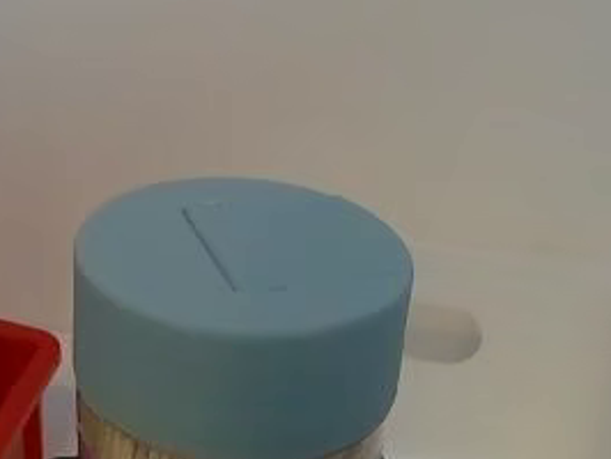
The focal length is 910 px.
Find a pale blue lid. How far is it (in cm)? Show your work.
Pixel: (237, 304)
Edge pixels: (75, 314), (403, 329)
Size in the image = √((403 − 75)² + (329 − 314)²) = 328 px
Actual size ≈ 4.2 cm
Distance from the camera = focal length × actual size ÷ size in the image = 910 × 4.2 ÷ 328 = 11.7 cm
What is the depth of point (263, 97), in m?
0.43
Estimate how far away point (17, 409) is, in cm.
36.1
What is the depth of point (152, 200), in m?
0.13
